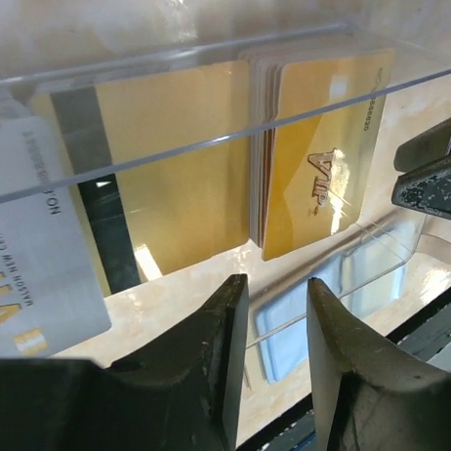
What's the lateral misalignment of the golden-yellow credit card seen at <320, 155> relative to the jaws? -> Right 0.7 inches.
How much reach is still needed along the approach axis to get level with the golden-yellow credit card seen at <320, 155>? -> 2.2 inches.
